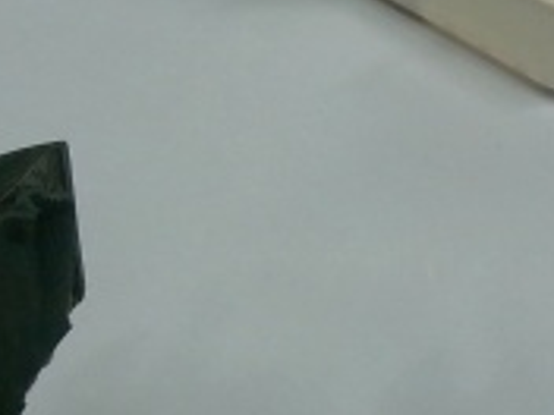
true distance point (322, 152) to point (410, 161) = 4 cm
point (237, 394) z distance from camera = 21 cm
3D dist point (61, 275) to point (262, 80) = 26 cm
point (401, 231) z distance from camera = 27 cm
how much farther point (435, 73) is than point (322, 152) = 6 cm
